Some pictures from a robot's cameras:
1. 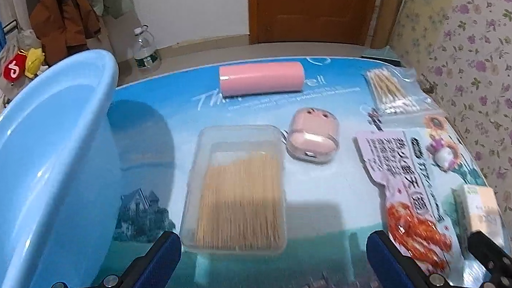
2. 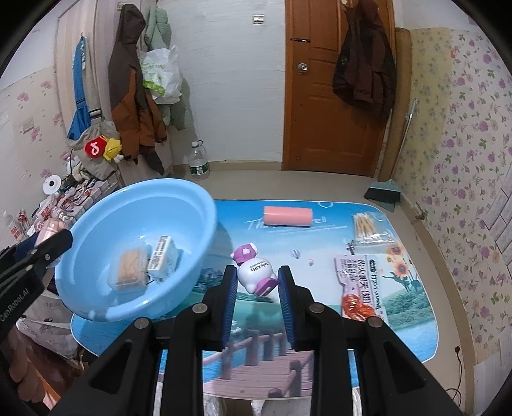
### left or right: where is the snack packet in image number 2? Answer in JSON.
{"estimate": "right"}

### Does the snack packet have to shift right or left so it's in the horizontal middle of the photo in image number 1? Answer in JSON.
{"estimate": "left"}

